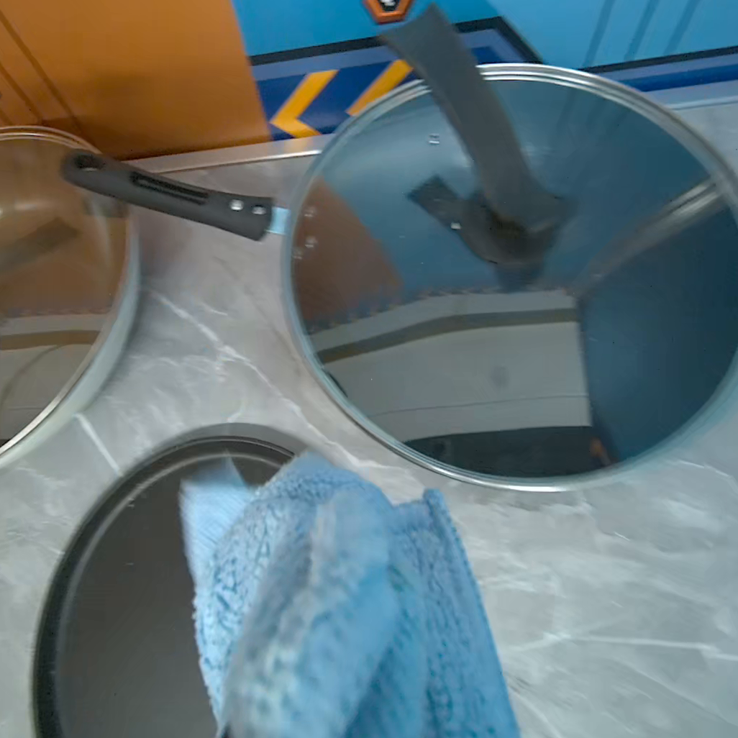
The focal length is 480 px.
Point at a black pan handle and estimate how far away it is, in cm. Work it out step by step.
Pixel: (168, 198)
Endpoints: (62, 168), (272, 221)
Apparent size = √((272 - 62)² + (221 - 168)²) = 217 px
Physical size ≈ 16.7 cm
Distance from the camera = focal length × physical size / apparent size = 480 × 16.7 / 217 = 36.9 cm
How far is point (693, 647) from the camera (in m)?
0.302
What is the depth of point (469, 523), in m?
0.348
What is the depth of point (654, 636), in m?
0.307
